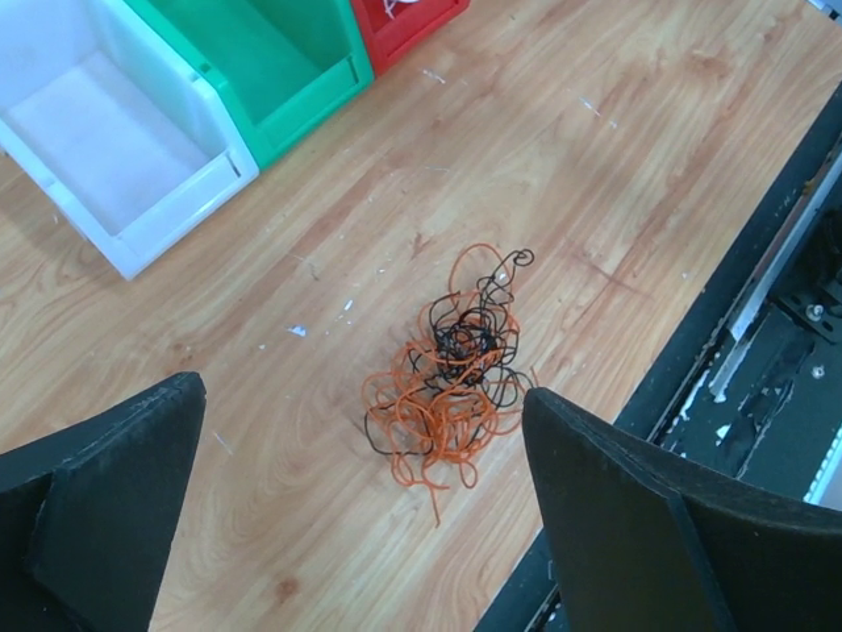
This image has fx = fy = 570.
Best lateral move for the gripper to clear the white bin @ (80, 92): right.
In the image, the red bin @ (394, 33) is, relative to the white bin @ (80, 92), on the right.
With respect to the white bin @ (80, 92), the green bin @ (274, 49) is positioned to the right in the frame.
